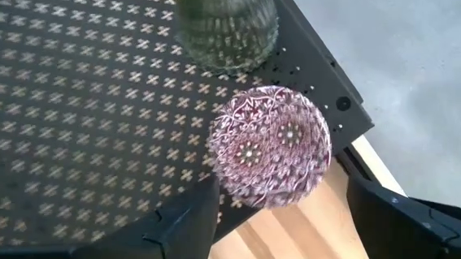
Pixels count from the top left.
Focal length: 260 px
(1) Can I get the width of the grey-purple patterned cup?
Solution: 2.3 inches.
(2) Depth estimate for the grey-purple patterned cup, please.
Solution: 5.1 inches.
